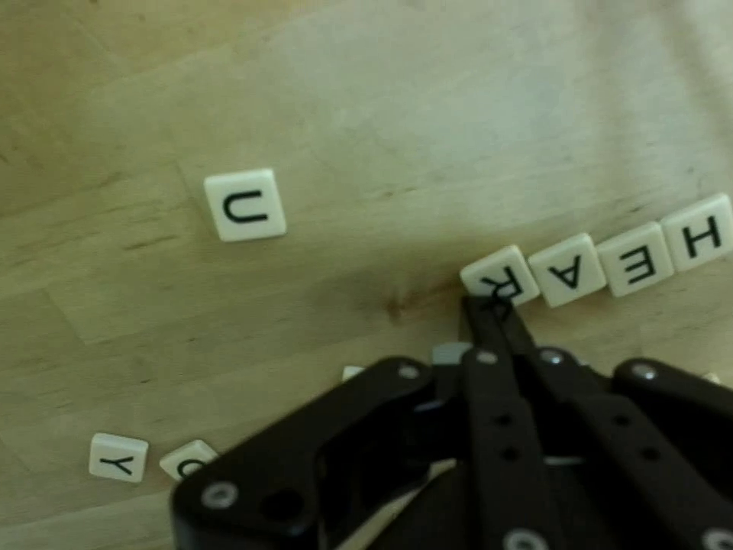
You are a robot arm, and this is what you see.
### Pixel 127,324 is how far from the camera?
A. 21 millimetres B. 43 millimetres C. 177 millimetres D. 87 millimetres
C.

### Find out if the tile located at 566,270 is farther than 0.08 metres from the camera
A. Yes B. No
A.

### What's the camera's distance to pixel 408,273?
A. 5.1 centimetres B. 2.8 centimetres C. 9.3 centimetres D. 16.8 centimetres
D.

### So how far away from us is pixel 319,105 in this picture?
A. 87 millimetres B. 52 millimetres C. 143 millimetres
C.

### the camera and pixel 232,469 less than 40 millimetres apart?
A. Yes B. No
B.

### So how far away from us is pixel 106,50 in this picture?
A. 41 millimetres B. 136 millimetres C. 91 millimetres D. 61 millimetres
B.

